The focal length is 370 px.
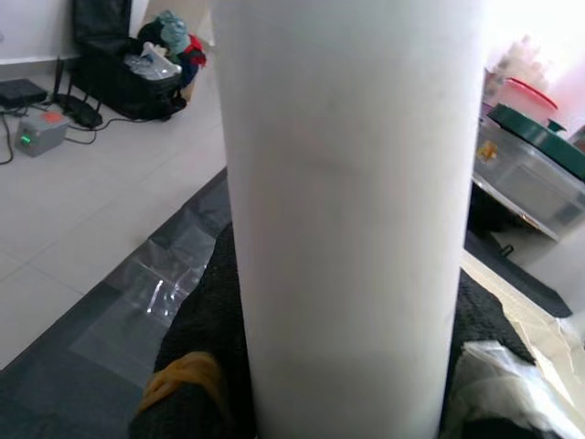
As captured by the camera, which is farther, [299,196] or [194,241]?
[194,241]

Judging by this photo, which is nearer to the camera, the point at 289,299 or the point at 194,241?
the point at 289,299

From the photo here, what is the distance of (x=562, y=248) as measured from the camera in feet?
3.103

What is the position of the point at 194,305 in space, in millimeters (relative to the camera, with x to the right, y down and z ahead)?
(-17, 16, 65)

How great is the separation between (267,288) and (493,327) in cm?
3.8

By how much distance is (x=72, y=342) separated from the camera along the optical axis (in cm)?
18.2

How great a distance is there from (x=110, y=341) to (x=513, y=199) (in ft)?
3.240

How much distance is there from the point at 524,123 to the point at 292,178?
1.076m

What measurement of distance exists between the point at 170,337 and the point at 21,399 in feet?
0.468

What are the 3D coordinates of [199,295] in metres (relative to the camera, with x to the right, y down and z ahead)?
(-0.016, 0.014, 0.066)

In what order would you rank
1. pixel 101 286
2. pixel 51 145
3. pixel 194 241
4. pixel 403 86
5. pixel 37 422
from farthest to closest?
pixel 51 145 → pixel 194 241 → pixel 101 286 → pixel 37 422 → pixel 403 86

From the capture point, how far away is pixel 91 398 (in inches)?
6.65

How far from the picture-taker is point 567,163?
34.92 inches

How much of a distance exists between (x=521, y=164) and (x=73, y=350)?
0.995 m

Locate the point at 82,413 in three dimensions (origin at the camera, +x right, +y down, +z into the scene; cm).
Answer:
(-9.2, 8.6, 16.3)

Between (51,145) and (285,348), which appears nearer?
(285,348)

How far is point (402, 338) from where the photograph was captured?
53mm

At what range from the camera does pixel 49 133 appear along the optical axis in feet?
4.000

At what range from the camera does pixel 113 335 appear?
0.643 ft

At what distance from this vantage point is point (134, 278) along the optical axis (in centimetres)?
23.0

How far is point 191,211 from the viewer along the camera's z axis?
0.312 m

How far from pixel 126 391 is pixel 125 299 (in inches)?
2.14

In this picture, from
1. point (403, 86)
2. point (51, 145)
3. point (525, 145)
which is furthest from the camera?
point (51, 145)
